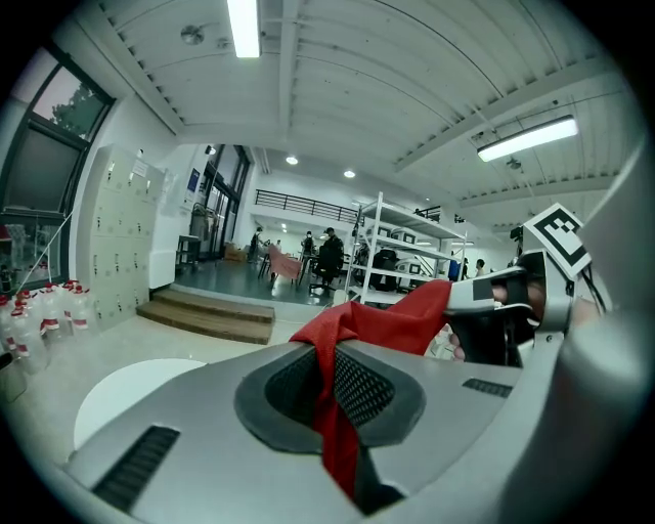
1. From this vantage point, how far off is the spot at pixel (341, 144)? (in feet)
I'd estimate 6.6 feet.
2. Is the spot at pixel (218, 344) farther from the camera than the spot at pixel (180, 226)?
No
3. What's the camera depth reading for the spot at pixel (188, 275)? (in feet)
Somewhere near 7.4 feet.
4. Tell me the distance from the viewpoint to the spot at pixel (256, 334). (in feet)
The camera is 4.9 feet from the spot at pixel (256, 334).
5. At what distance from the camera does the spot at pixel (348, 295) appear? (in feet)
Approximately 7.1 feet.
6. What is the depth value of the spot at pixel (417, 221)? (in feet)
The spot at pixel (417, 221) sits about 6.4 feet away.
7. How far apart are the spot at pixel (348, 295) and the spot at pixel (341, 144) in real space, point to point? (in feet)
Close to 7.5 feet.
